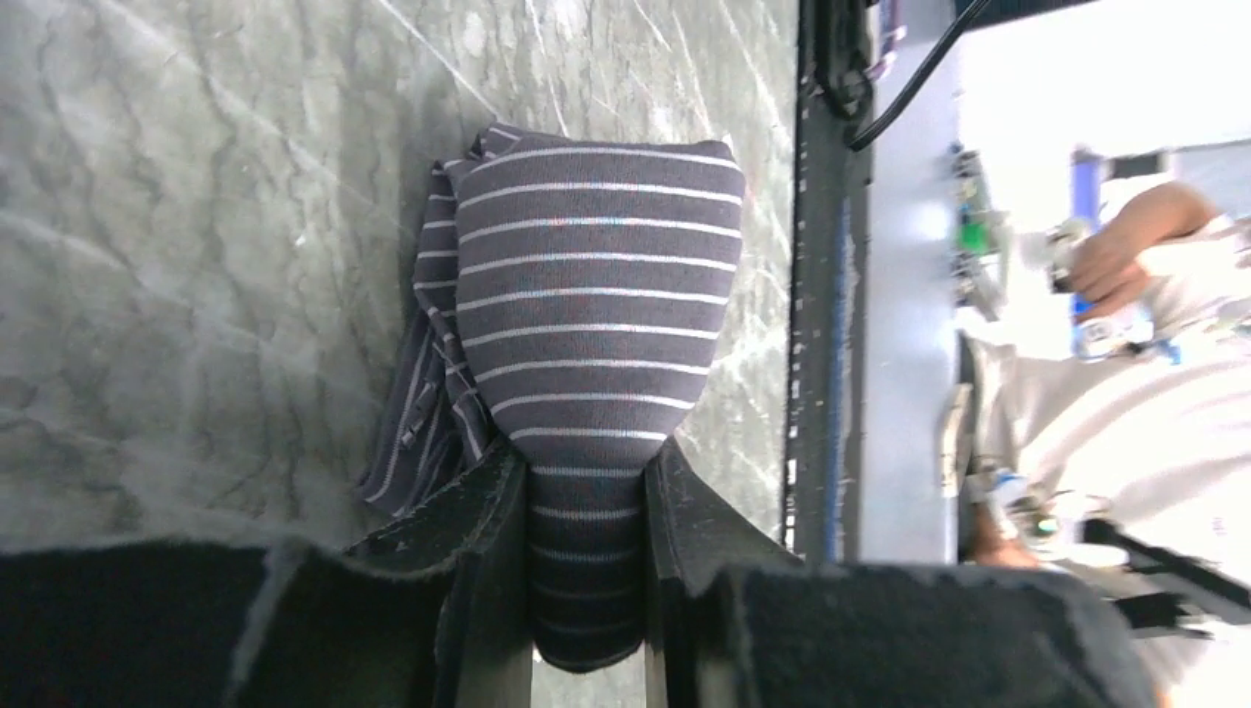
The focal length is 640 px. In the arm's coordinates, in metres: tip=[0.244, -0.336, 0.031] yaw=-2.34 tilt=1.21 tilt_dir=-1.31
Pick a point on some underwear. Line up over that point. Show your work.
Underwear: pixel (599, 295)
Spot straight below the gripper: (524, 427)
Offset right in the picture ~ -0.030 m (measured in the arm's xy plane; from this camera angle, the point appears right of the landing spot)
Offset up in the picture ~ 0.027 m
Picture right, in the arm's axes = (cos(yaw), sin(yaw)) = (cos(-2.34), sin(-2.34)) = (-0.696, -0.718)
Picture up, in the arm's axes = (-sin(yaw), cos(yaw)) = (0.718, -0.696)
Move = offset right * picture right + offset up * picture up = -0.030 * (-0.696, -0.718) + 0.027 * (0.718, -0.696) = (0.040, 0.003) m
Goal = tip + move = (0.244, -0.336) + (0.040, 0.003) = (0.284, -0.333) m
Distance to move = sqrt(0.040**2 + 0.003**2) = 0.040 m
Already lined up (within 0.02 m)? 0.040 >= 0.02, so no
